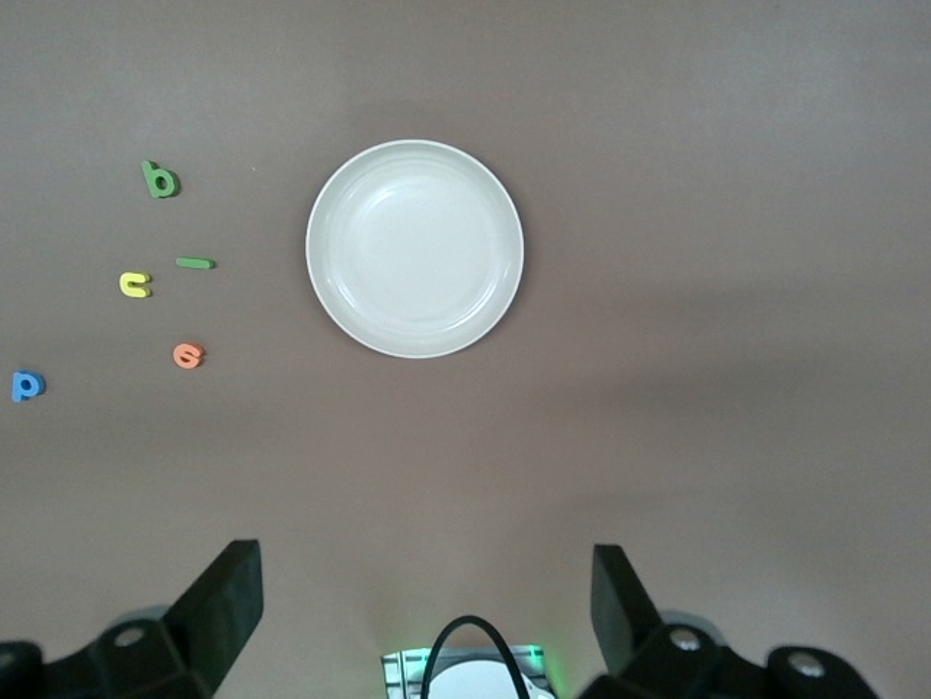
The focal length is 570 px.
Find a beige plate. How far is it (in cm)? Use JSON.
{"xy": [415, 249], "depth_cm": 53.4}
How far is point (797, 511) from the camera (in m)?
0.62
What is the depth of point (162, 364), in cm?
56.9
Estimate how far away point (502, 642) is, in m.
0.65
